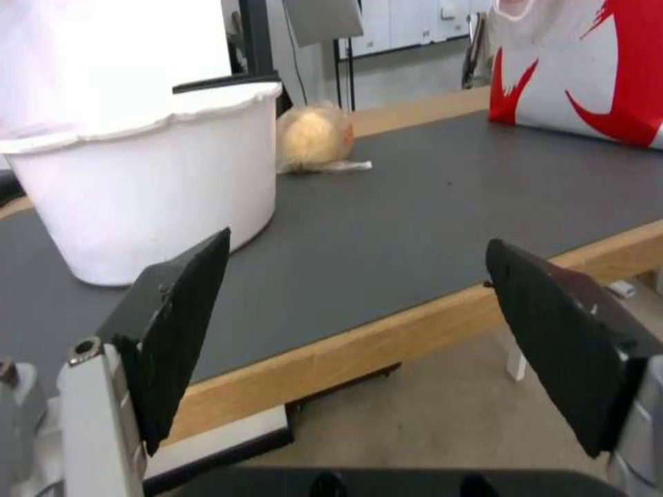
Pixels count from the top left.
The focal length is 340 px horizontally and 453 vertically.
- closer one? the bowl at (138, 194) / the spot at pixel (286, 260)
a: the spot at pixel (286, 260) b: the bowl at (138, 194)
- b
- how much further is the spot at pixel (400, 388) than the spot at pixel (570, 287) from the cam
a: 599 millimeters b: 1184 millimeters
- b
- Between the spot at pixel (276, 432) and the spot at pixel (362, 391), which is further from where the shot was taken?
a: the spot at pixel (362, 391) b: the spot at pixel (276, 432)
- a
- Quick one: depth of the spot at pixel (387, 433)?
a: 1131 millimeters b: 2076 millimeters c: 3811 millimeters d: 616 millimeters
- a
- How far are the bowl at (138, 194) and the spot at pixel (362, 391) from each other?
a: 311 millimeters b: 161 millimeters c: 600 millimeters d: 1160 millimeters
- d
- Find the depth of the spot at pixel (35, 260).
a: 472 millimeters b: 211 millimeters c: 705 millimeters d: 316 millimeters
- d
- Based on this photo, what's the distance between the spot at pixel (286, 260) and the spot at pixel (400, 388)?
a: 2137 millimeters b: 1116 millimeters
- b
